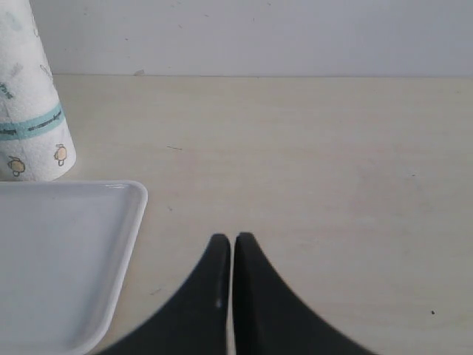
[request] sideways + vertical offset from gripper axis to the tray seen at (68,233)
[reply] 15.9 cm left, 11.7 cm down
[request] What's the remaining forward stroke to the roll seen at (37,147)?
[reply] 27.9 cm
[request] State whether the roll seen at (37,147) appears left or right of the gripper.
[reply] left
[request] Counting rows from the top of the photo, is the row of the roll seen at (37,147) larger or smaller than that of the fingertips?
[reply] smaller
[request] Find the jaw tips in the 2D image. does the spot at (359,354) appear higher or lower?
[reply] lower
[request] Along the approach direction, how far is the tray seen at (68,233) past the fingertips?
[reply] 21.0 cm
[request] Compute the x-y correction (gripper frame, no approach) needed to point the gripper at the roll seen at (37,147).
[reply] 21.0 cm left, 5.2 cm down
